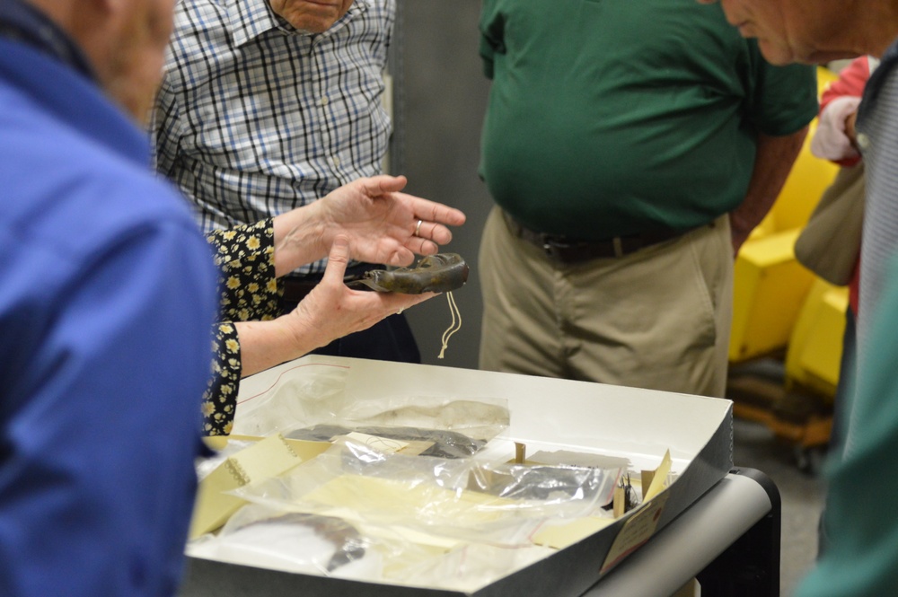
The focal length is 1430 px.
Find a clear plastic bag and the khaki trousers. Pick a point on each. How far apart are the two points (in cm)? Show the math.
Clear plastic bag: at (436, 493), depth: about 148.8 cm
Khaki trousers: at (610, 311), depth: about 221.4 cm
Difference in the image plane: about 31.8 cm
Depth difference = 221.4 - 148.8 = 72.6 cm
Total distance = sqrt(difference in the image plane^2 + depth difference^2) = sqrt(31.8^2 + 72.6^2) = 79.3 cm
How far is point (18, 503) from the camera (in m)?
0.97
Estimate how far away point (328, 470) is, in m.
1.53
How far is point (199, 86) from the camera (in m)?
1.94
